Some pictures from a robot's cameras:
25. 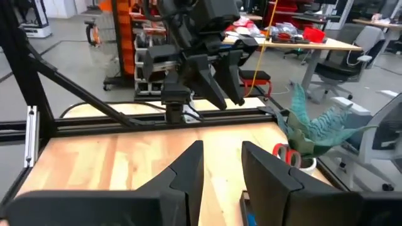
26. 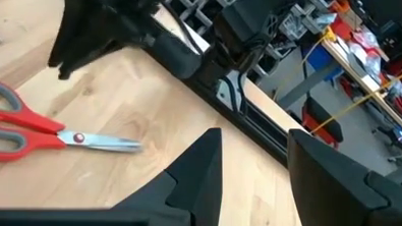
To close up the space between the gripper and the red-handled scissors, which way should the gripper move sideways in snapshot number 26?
left
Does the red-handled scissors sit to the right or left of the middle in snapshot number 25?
right
